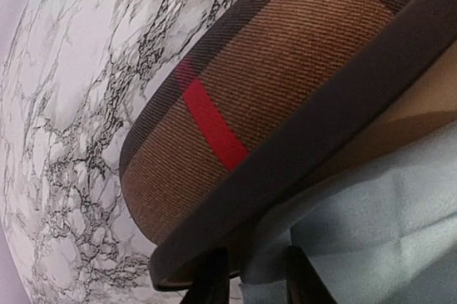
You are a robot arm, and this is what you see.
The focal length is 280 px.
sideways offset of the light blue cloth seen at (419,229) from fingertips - 0.055 meters to the right
